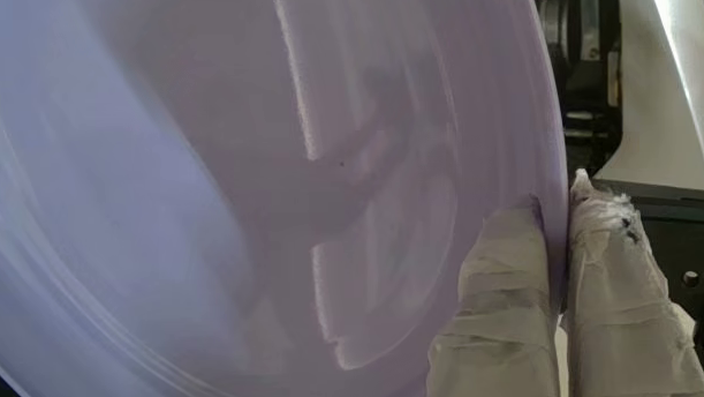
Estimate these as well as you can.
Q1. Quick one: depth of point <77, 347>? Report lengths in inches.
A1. Close to 8.9 inches.

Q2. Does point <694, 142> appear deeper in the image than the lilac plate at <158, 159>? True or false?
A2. true

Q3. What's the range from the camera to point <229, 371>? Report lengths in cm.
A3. It's about 22.4 centimeters away.

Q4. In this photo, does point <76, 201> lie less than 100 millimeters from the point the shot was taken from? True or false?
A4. false

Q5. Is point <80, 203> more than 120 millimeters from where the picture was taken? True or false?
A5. true

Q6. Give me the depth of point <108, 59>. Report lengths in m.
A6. Roughly 0.218 meters from the viewpoint.

